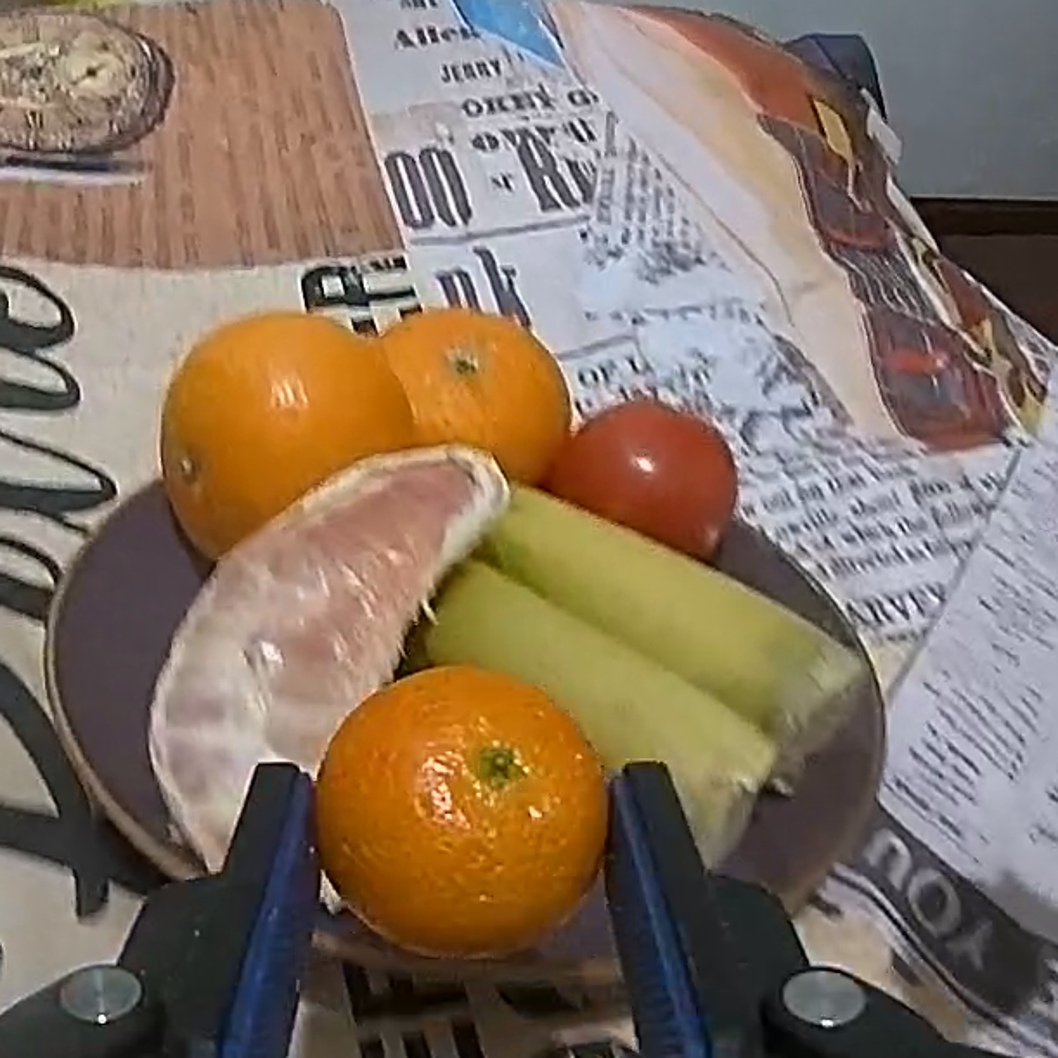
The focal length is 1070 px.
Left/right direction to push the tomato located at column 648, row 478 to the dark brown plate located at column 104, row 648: left.
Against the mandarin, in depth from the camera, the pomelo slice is farther.
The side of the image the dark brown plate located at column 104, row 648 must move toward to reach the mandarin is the right.
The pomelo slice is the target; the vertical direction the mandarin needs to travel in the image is up.
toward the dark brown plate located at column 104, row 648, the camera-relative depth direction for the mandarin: farther
